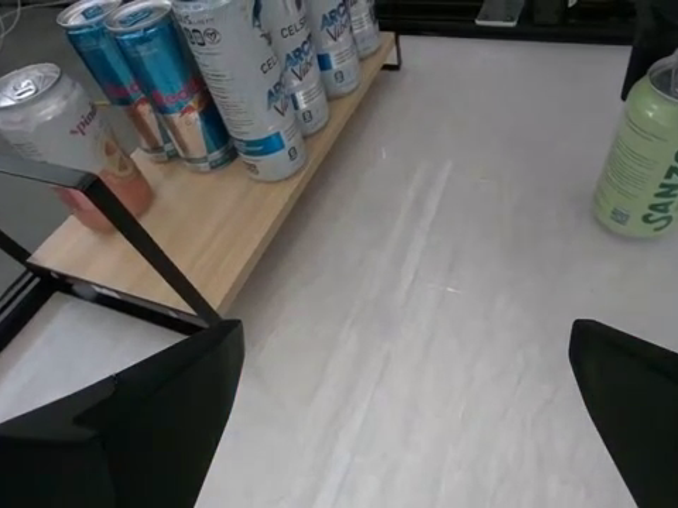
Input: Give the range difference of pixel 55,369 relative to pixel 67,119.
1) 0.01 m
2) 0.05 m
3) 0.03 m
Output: 2) 0.05 m
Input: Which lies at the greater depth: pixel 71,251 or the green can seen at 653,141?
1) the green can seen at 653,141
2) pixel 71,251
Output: 2) pixel 71,251
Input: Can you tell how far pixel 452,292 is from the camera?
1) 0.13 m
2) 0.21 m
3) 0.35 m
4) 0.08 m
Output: 3) 0.35 m
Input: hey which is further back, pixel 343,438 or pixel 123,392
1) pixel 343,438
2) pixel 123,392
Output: 1) pixel 343,438
